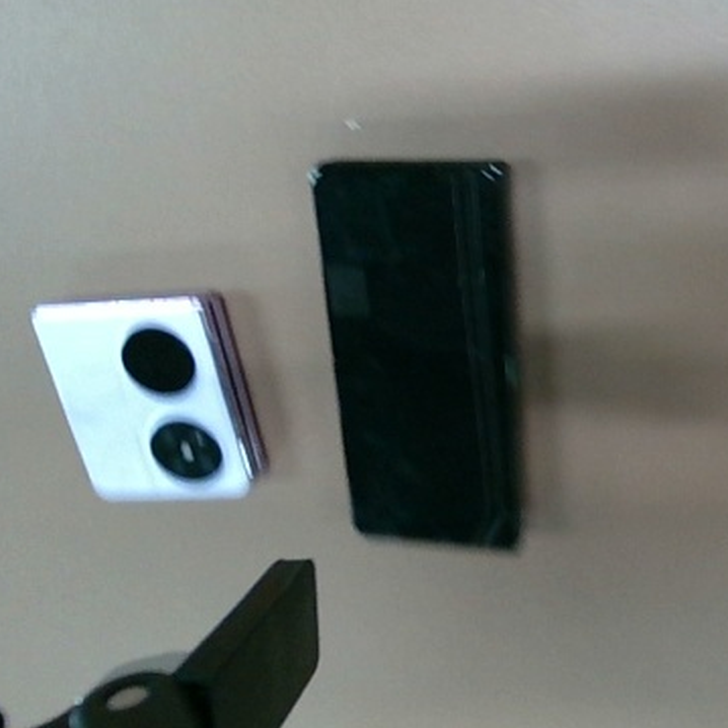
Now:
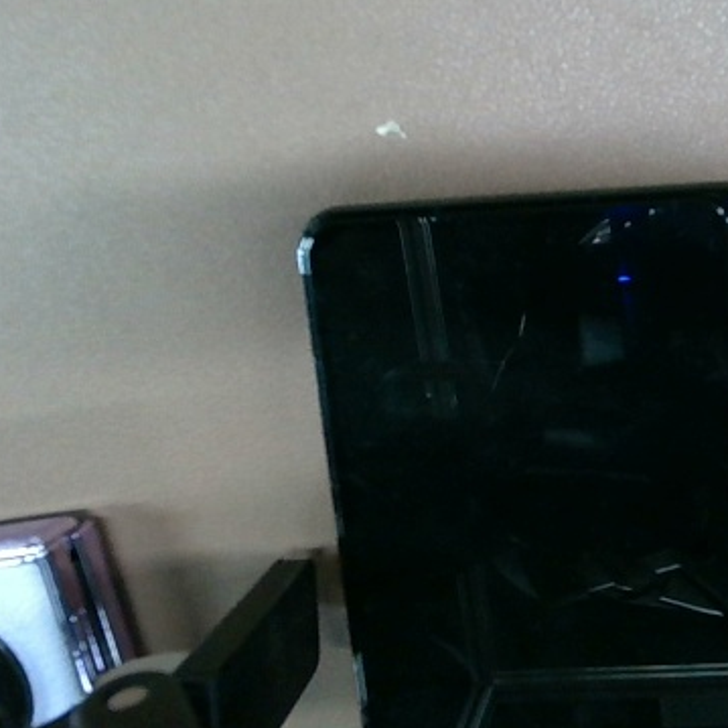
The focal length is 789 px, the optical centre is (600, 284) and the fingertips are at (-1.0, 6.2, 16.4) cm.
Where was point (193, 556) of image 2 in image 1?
[266, 323]
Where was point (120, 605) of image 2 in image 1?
[232, 343]
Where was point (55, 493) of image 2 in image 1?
[199, 277]
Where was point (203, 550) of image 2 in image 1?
[271, 320]
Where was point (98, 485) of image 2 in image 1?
[220, 275]
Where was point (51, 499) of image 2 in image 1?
[197, 280]
